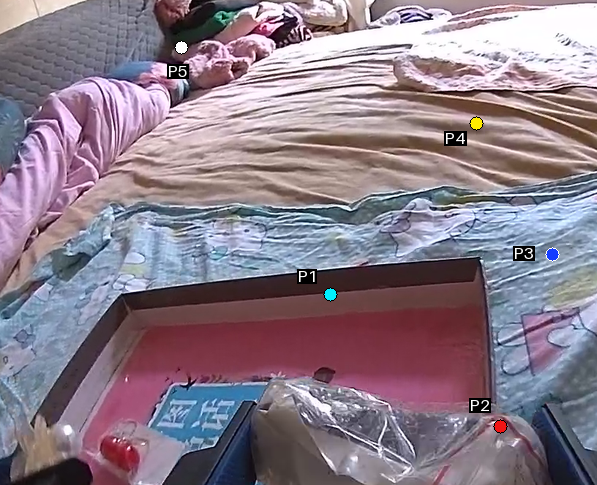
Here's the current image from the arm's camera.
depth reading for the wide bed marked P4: 51.3 centimeters
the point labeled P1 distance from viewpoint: 30.2 centimeters
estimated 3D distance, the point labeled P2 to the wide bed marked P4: 49.5 centimeters
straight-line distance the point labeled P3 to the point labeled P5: 212.7 centimeters
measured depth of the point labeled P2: 9.0 centimeters
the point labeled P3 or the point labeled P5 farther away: The point labeled P5
